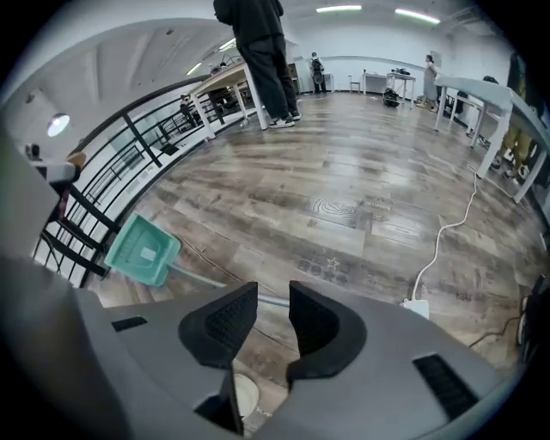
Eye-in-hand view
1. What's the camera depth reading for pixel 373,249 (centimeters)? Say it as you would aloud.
Thirty-four centimetres.
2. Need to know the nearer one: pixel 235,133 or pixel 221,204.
Pixel 221,204.
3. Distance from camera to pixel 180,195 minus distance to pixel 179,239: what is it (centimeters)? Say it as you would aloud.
Twenty-six centimetres.
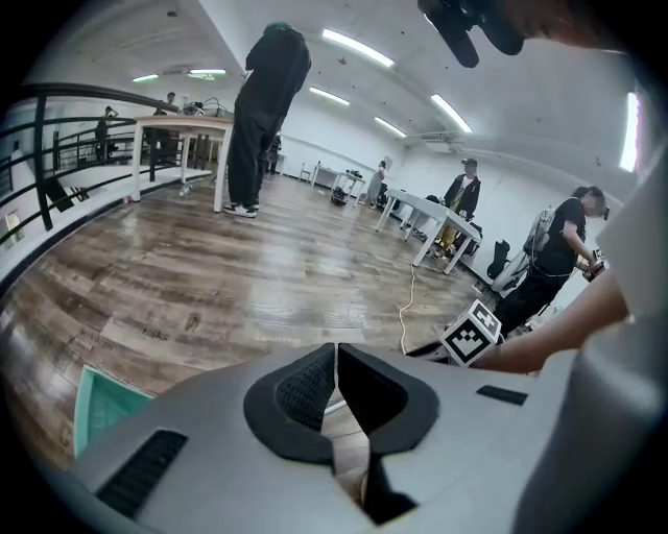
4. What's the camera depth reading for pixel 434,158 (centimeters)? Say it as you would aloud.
Four hundred forty-five centimetres.
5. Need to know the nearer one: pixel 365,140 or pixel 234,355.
Pixel 234,355.
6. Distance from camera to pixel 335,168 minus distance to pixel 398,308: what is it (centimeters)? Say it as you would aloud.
Four hundred seventy-eight centimetres.
